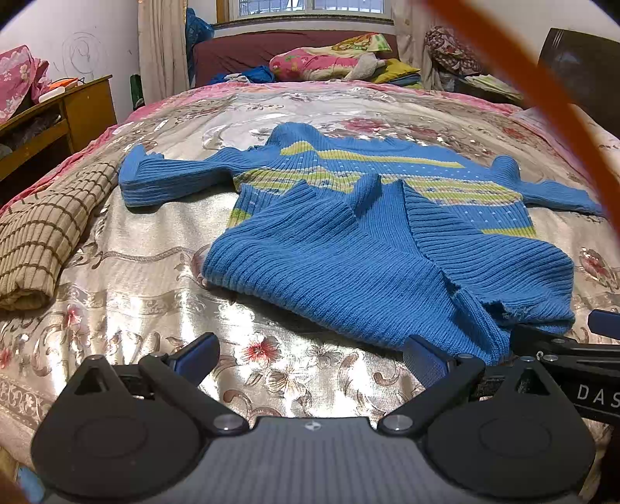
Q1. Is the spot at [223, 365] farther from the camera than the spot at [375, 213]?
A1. No.

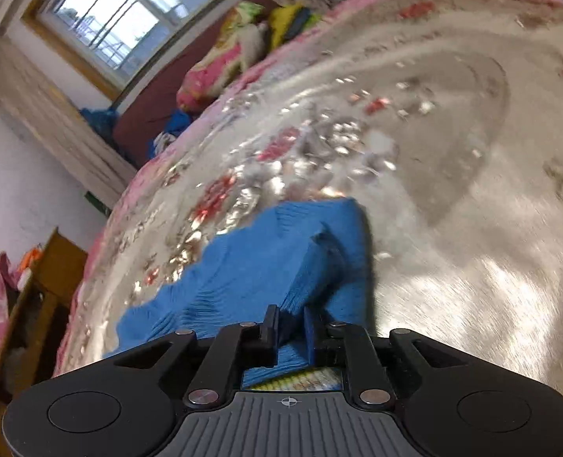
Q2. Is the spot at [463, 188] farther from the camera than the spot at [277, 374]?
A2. Yes.

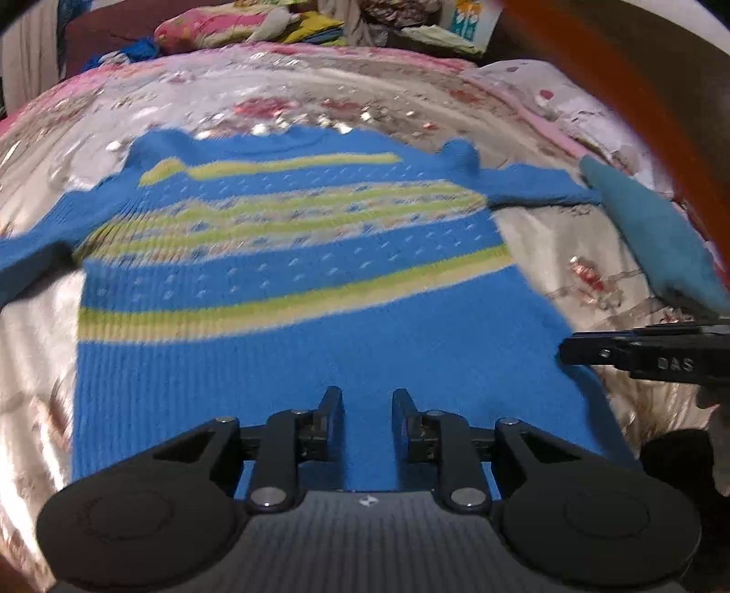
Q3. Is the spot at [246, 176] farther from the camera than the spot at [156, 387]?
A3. Yes.

